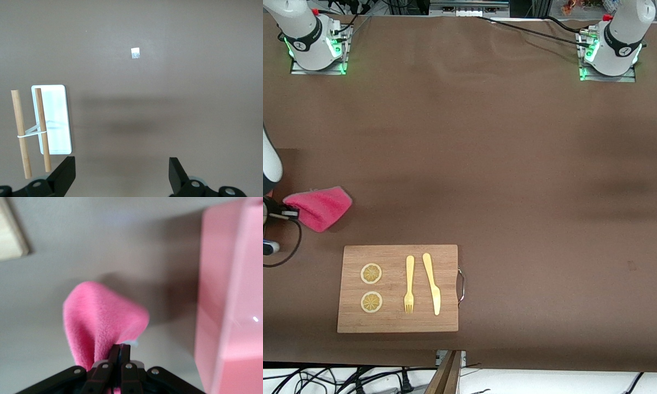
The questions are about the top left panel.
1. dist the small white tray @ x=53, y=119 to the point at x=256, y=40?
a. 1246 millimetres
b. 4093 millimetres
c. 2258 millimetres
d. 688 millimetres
d. 688 millimetres
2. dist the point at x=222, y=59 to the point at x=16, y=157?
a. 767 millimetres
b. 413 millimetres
a. 767 millimetres
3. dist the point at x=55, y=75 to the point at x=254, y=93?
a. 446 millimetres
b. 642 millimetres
b. 642 millimetres
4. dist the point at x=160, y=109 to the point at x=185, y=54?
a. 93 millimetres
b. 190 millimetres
b. 190 millimetres
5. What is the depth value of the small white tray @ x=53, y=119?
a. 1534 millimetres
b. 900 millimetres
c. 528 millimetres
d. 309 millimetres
c. 528 millimetres
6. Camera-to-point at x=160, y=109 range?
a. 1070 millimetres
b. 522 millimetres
b. 522 millimetres
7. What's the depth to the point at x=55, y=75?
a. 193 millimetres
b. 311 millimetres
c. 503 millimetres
c. 503 millimetres
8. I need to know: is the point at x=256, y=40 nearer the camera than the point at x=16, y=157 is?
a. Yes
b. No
a. Yes
